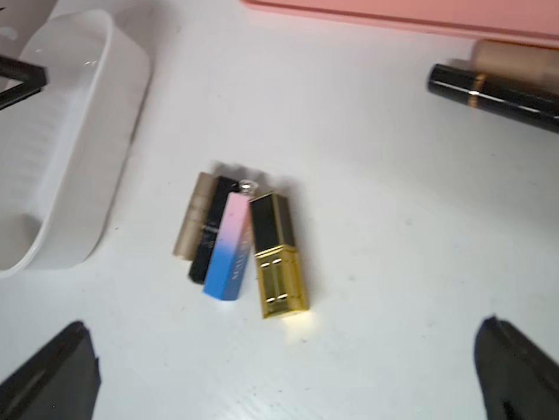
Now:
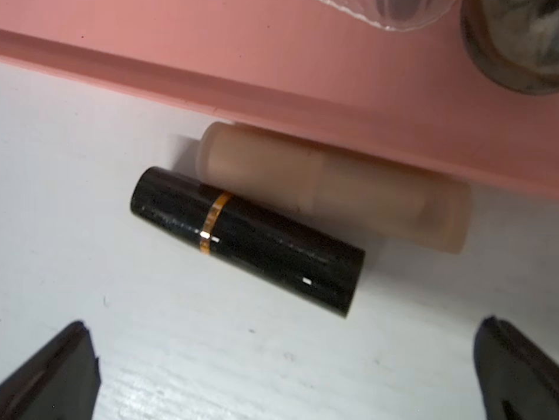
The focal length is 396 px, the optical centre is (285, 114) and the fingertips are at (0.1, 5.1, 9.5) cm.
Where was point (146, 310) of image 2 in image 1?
[424, 147]
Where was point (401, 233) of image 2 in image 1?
out of view
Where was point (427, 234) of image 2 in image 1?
out of view
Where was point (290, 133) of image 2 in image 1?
[527, 42]
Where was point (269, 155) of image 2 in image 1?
[514, 52]
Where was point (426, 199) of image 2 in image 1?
out of view
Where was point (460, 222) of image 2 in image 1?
out of view
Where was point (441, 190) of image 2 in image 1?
out of view
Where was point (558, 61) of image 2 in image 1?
out of view
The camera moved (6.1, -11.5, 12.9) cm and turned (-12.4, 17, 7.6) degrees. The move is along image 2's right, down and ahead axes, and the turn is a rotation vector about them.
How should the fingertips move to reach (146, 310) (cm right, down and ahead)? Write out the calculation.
Same point in image 1: (424, 147)
Lens distortion: small
With the camera's turn undone = (424, 147) rotated by (12.4, -17, -7.6) degrees = (299, 51)
Shift in y = 51 − 310 = -259 px
Pixels from centre = 51 − 114 = -63 px
Depth = (focal length × move down − pixels from centre × move ahead) ÷ shift = (396 × (-11.5) − (-63) × 12.9) ÷ (-259) = (-4554 − (-812.7)) ÷ (-259) = -3741.3 ÷ (-259) = 14.4 cm
Right of the camera ≈ -5.1 cm
Down from the camera ≈ 6.7 cm
Offset = (right, down, depth) − fingertips = (-5.1, 6.7, 14.4) − (0.1, 5.1, 9.5) = (-5.2, 1.6, 4.9) cm
Would the fingertips close on that exact spot? no
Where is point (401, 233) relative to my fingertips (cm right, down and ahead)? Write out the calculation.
Same point in image 1: out of view, so can't triangulate
Depth ≈ 11.8 cm
Right of the camera ≈ 3.5 cm
Down from the camera ≈ 3.3 cm
Offset = (right, down, depth) − fingertips = (3.5, 3.3, 11.8) − (0.1, 5.1, 9.5) = (3.4, -1.8, 2.3) cm
Would the fingertips close on that exact spot? no
